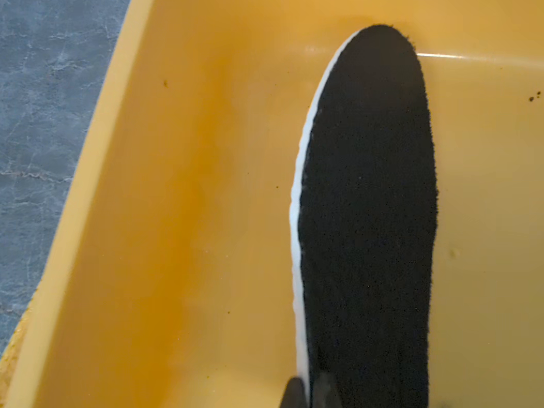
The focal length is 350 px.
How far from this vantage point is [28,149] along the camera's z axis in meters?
0.195

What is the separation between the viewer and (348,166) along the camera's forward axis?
11.0cm

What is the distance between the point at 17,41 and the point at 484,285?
10.80 inches

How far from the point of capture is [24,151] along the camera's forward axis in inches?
7.70

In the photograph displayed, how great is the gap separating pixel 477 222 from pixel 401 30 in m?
0.089

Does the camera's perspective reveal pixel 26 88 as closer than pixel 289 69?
No

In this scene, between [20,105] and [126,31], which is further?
[20,105]

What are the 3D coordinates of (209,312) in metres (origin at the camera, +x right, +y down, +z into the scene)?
(-0.025, 0.041, 0.147)

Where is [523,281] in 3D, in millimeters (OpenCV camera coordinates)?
(104, 30, 136)

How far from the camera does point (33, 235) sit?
182mm

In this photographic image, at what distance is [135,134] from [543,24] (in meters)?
0.173

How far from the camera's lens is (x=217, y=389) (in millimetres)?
140

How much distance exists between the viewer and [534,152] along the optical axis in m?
0.149

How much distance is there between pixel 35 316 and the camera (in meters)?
0.093

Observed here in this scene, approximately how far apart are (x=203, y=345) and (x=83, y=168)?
0.078 meters

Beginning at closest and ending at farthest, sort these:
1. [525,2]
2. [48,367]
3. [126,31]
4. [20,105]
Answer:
[48,367] → [126,31] → [525,2] → [20,105]

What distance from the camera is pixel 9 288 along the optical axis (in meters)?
0.176

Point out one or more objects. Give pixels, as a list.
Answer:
- black insole (371, 222)
